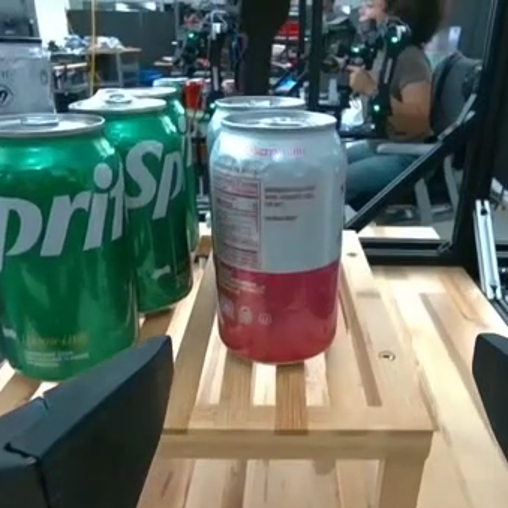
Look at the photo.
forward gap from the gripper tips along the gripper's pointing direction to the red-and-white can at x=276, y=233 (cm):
11.9
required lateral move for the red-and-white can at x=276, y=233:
left
